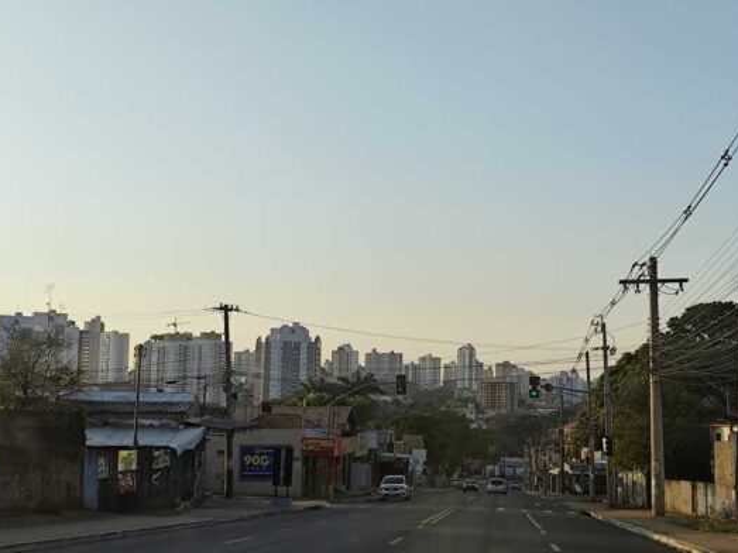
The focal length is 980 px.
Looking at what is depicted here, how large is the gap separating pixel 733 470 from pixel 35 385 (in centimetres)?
3482

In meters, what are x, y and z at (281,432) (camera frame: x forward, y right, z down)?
(66.38, -5.91, 10.55)

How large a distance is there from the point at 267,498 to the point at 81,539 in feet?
118

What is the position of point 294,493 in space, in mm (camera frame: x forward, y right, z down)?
(64833, -4934, 14327)

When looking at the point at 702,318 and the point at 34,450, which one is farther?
the point at 702,318

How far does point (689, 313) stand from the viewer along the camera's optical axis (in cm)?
7550

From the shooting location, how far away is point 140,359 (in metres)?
46.6

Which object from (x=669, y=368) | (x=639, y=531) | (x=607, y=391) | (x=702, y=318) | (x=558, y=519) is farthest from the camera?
(x=702, y=318)

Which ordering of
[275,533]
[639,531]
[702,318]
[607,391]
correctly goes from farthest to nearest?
[702,318] > [607,391] > [639,531] > [275,533]

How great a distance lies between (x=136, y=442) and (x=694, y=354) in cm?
2868

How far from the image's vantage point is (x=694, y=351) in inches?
1898

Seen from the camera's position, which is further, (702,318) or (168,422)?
(702,318)

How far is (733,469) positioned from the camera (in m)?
37.5

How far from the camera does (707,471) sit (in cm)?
5306

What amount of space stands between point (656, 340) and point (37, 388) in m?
31.7

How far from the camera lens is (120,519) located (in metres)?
30.8

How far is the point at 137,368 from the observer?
45623mm

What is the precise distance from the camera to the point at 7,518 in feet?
87.4

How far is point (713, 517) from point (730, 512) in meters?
1.85

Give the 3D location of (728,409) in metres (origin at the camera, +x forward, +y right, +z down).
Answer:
(51.10, 19.11, 7.09)

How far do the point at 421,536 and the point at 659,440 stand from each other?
1767 cm

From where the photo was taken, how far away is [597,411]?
2882 inches

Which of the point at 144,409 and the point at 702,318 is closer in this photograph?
the point at 144,409
